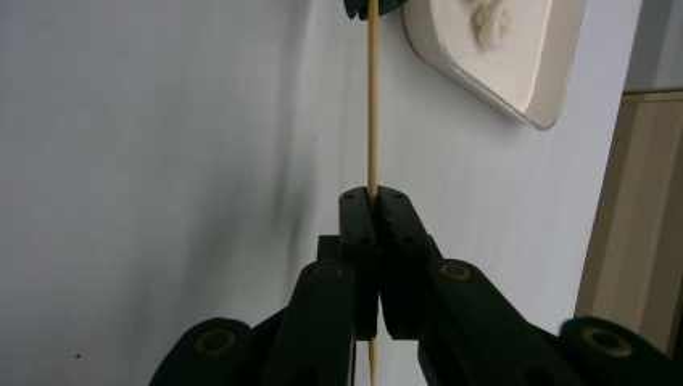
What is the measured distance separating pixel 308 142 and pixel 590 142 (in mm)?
334

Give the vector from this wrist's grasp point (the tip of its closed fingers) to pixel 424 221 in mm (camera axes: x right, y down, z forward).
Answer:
(31, 7, 55)

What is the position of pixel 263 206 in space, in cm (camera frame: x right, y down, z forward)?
(-2.4, 0.4, 10.8)

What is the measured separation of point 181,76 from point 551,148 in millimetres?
271

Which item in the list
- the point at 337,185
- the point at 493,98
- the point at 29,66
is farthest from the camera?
the point at 493,98

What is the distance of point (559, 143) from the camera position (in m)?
0.28

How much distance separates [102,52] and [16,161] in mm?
28

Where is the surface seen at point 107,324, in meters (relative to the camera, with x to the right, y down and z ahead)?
(-0.056, 0.032, 0.083)

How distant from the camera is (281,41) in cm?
10.4

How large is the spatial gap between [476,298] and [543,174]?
0.24 metres

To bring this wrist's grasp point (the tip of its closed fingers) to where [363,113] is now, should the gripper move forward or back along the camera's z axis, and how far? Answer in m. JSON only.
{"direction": "forward", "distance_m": 0.019}

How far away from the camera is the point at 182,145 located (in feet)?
0.29

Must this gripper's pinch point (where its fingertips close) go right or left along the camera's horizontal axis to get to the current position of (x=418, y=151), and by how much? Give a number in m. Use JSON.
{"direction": "right", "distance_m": 0.026}

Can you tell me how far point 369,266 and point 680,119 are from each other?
63.4 centimetres

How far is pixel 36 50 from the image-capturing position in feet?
0.23

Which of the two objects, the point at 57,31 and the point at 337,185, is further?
the point at 337,185

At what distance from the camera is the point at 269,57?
0.10 m

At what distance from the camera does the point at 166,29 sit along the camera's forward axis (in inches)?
3.29

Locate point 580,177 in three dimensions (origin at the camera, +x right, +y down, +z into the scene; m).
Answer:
(0.227, -0.014, 0.330)

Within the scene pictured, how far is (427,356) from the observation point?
68 mm

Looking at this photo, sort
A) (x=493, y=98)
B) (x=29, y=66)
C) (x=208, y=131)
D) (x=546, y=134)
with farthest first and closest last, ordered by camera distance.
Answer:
(x=546, y=134) > (x=493, y=98) > (x=208, y=131) > (x=29, y=66)

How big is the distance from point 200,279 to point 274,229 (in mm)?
26

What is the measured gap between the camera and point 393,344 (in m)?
0.16

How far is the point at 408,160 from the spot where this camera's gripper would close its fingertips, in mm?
49

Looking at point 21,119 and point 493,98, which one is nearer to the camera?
point 21,119

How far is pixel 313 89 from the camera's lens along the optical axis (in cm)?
11.4
